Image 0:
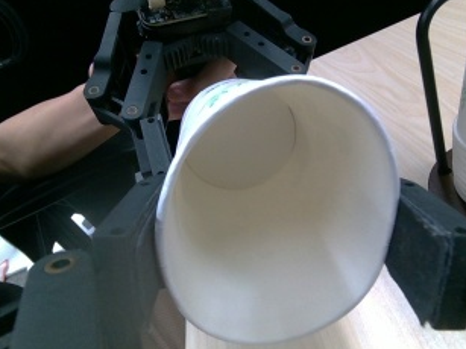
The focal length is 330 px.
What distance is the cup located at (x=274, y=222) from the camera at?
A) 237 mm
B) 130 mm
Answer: B) 130 mm
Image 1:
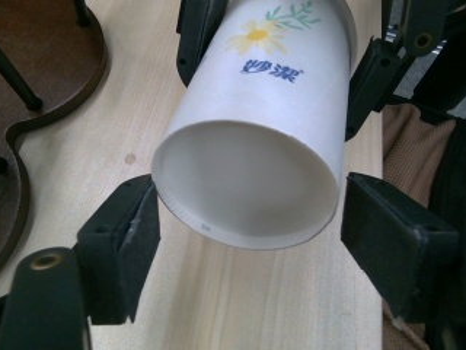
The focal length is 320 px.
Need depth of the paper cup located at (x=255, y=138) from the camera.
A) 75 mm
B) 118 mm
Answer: A) 75 mm
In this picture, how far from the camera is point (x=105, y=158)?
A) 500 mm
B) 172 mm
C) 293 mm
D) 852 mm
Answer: B) 172 mm
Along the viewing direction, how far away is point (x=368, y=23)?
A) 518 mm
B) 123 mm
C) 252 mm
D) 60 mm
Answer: C) 252 mm
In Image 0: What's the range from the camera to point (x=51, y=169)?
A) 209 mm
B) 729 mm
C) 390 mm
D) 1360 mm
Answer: C) 390 mm
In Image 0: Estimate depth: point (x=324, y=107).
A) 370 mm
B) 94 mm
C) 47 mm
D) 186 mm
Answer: B) 94 mm
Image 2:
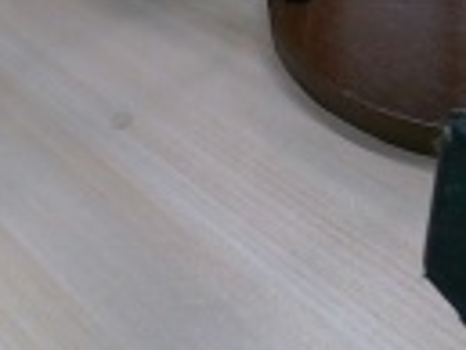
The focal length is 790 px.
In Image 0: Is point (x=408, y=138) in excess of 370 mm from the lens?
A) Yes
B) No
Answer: B) No
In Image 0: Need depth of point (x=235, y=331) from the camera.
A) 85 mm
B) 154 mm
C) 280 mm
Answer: A) 85 mm
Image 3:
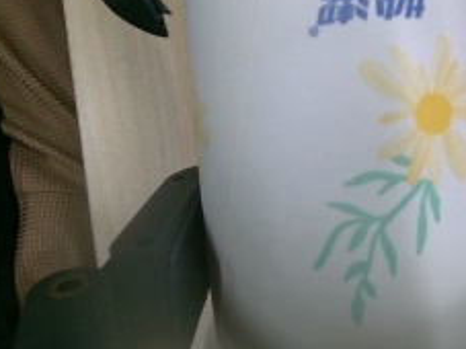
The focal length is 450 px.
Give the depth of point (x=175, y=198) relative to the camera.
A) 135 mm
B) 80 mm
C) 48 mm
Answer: B) 80 mm
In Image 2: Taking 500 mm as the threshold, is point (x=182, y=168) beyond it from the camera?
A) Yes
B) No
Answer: B) No
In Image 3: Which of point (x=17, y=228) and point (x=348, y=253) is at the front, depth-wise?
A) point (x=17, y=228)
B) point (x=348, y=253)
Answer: B) point (x=348, y=253)
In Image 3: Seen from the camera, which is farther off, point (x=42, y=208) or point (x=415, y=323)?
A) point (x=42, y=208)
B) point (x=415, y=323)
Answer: A) point (x=42, y=208)
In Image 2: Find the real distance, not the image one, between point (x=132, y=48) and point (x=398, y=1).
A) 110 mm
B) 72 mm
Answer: B) 72 mm
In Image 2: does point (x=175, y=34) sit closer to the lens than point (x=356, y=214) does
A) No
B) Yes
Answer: A) No
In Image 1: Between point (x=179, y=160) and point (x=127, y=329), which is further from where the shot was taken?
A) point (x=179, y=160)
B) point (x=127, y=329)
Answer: B) point (x=127, y=329)
